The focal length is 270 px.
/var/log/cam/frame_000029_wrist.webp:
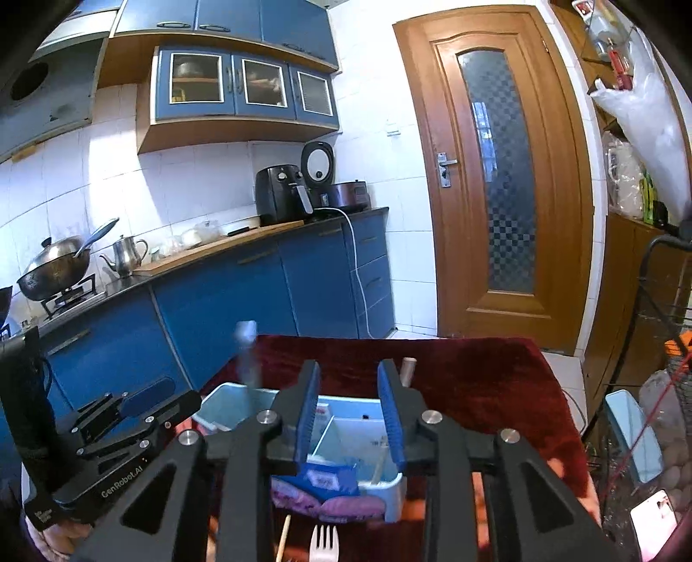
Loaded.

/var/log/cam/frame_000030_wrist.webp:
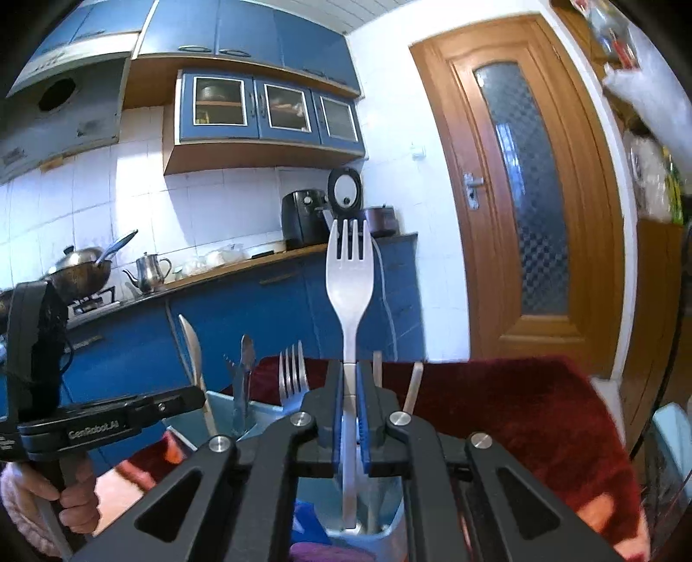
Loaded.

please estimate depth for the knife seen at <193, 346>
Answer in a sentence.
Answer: The estimated depth of the knife seen at <193, 346> from the camera is 0.6 ft.
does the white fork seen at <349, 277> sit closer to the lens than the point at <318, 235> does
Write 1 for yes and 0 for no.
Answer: 1
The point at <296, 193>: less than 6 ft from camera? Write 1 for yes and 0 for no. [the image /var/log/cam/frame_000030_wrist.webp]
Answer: 1
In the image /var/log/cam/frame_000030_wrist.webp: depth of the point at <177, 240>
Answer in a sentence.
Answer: The distance between the lens and the point at <177, 240> is 3.3 ft.
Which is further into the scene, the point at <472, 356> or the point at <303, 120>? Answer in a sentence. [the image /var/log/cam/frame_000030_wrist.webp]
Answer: Comparing the point at <472, 356> with the point at <303, 120>, the object at greater depth is the point at <472, 356>.
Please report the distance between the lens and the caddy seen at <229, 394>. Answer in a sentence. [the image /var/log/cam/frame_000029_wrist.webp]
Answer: From where the picture was taken, the caddy seen at <229, 394> is about 0.8 ft away.
